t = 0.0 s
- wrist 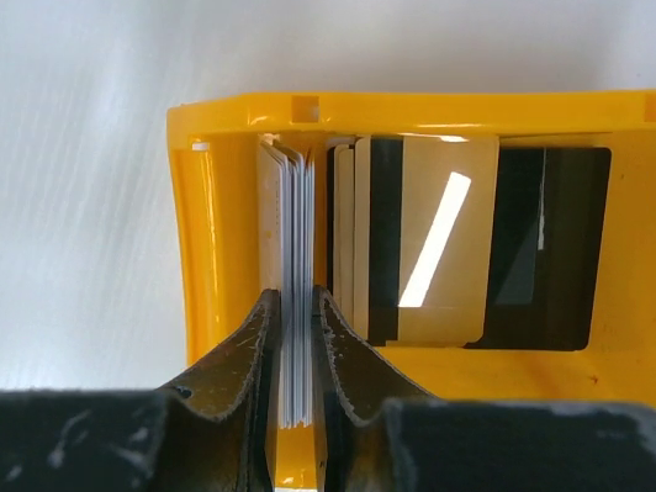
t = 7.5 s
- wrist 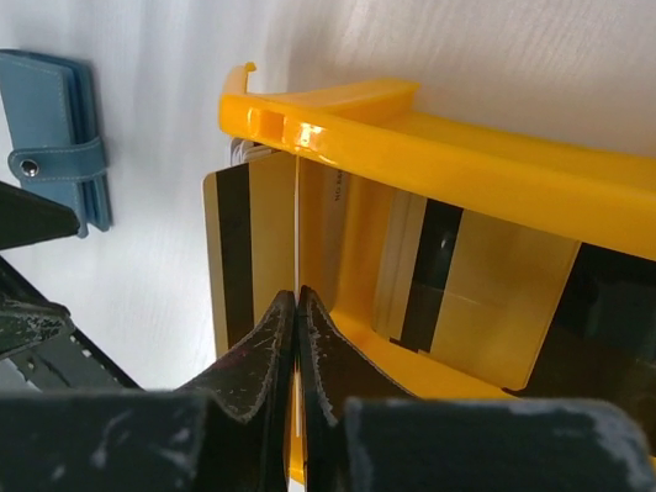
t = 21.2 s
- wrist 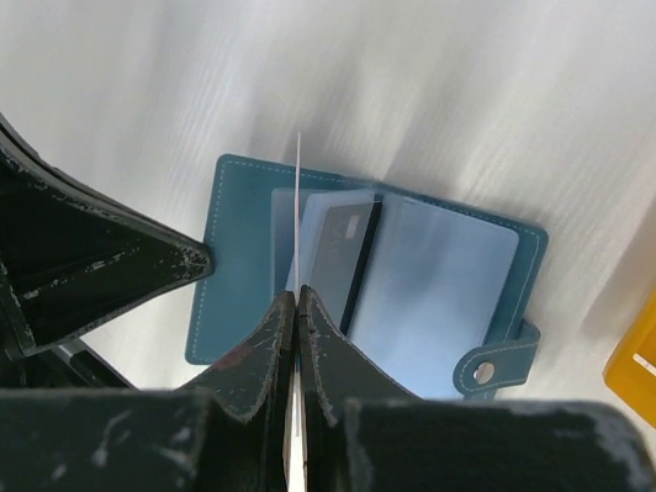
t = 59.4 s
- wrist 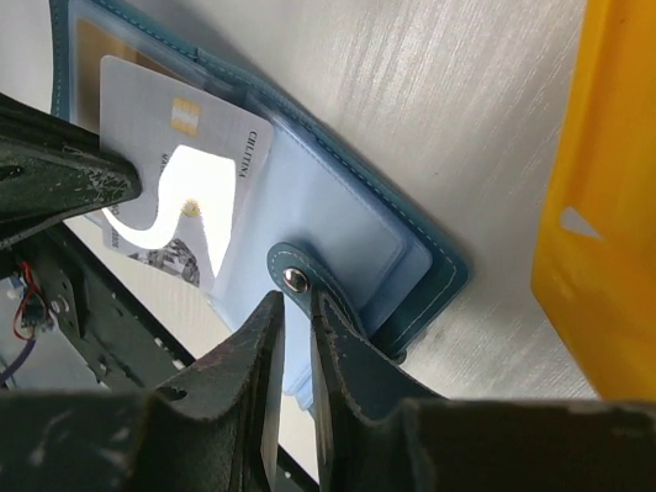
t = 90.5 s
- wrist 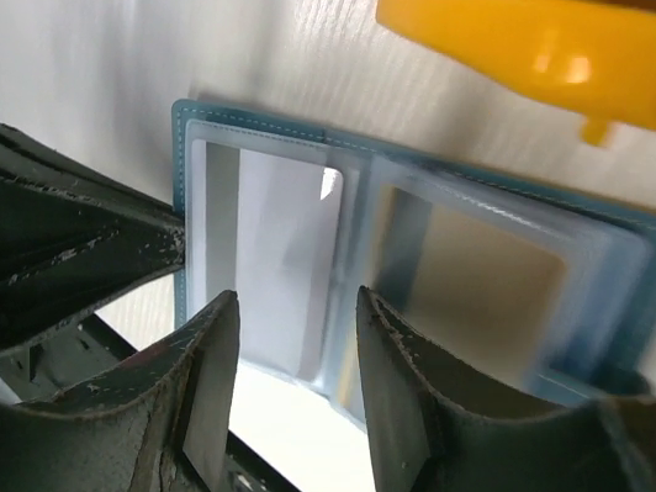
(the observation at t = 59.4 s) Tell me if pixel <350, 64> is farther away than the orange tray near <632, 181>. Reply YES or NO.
YES
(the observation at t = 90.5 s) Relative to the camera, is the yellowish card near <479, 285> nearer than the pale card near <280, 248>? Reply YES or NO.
YES
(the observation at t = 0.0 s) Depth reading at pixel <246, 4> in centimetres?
19.1 centimetres
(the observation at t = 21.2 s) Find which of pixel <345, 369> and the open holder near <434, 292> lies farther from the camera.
the open holder near <434, 292>
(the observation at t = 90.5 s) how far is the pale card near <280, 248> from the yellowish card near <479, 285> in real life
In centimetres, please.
6.8 centimetres
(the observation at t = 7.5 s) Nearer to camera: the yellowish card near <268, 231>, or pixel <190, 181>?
the yellowish card near <268, 231>
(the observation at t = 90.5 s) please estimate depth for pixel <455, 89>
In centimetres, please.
13.0 centimetres
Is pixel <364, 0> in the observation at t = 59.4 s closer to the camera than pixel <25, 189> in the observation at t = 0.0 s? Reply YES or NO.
YES
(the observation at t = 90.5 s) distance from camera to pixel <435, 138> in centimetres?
13.7 centimetres
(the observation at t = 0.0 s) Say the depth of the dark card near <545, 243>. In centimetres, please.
19.4 centimetres
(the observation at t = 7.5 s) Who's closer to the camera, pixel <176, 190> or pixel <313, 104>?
pixel <313, 104>
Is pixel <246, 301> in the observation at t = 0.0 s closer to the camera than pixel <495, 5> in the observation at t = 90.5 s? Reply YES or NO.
NO
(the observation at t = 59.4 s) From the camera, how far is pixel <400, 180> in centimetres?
12.5 centimetres
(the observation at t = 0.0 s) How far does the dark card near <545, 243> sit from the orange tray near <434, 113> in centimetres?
10.2 centimetres
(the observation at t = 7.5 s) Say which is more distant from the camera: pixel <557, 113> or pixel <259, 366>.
pixel <557, 113>
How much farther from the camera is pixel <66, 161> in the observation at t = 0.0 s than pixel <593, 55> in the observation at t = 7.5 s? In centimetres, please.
6.9 centimetres
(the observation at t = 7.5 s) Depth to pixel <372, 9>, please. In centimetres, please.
16.8 centimetres
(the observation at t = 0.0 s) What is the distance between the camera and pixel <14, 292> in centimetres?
22.6 centimetres
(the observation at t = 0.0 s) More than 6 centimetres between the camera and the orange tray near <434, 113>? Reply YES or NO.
YES
